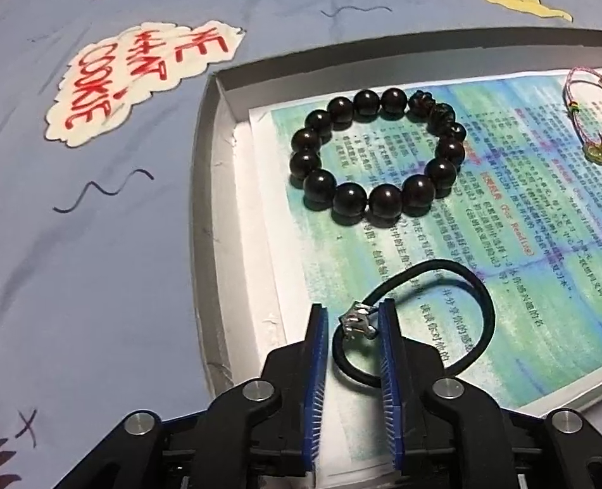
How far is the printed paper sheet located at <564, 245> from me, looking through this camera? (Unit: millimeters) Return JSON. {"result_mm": 142}
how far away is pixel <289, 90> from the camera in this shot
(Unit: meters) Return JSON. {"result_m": 0.199}
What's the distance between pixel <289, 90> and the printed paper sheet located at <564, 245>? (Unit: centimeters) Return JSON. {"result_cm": 15.9}
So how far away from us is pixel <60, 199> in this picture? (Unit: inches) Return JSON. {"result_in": 7.1}
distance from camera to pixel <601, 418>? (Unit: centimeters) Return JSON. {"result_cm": 9.8}
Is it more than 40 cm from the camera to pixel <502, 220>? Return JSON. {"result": false}
